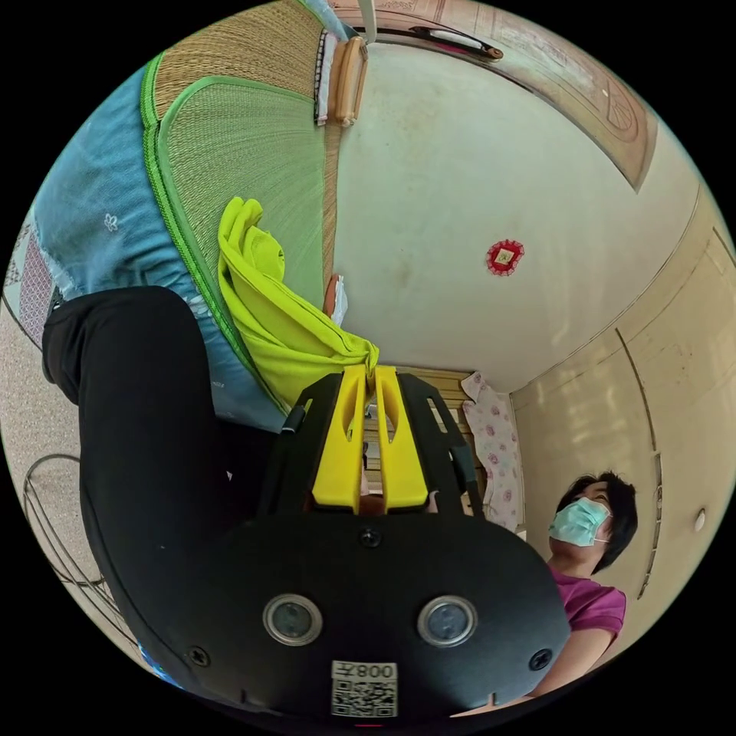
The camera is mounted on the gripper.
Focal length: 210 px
depth at point [504, 317]:
5 ft
depth at point [397, 353]:
8 ft
depth at point [464, 291]:
5 ft
depth at point [397, 274]:
5 ft
depth at point [501, 493]:
6 ft
depth at point [485, 387]:
8 ft
point [462, 263] depth estimate:
4 ft
